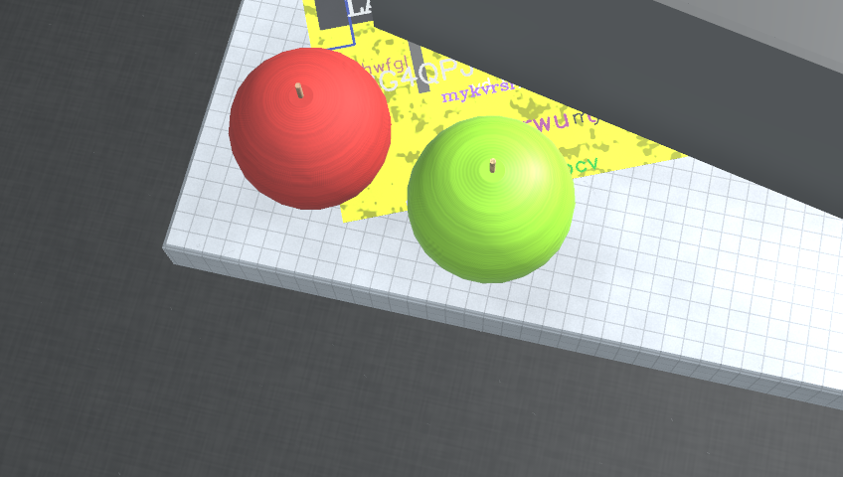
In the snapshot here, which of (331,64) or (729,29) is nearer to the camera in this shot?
(729,29)

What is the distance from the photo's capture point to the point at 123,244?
1442mm

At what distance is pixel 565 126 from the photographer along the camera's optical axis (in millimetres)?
582

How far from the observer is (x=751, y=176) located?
0.565 metres

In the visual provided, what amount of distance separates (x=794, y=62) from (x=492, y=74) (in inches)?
6.71

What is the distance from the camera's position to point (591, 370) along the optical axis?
1372 millimetres

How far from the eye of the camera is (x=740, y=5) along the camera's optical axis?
0.598 meters

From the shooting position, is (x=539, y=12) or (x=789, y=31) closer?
(x=539, y=12)

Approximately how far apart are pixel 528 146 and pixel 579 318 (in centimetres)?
9.2

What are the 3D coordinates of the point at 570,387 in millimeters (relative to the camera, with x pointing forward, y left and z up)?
(1367, -172, -172)

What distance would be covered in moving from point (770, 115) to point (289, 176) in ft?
0.690

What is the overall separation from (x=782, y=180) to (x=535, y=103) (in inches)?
4.90

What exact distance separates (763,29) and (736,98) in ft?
0.341

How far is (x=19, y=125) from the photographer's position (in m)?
1.500

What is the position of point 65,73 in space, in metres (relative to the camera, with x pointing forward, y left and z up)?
(1.522, 0.460, 0.214)

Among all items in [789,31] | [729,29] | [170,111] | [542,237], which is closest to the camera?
[729,29]

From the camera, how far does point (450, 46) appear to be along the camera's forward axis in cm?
58.5

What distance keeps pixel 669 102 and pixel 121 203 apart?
104.3 cm

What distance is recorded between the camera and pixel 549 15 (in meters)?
0.515

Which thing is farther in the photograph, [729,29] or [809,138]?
[809,138]

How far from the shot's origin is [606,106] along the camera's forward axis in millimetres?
568

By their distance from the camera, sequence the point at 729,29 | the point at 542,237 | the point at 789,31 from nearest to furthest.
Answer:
the point at 729,29 < the point at 542,237 < the point at 789,31

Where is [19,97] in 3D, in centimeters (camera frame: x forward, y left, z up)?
(151.3, 51.6, 18.0)
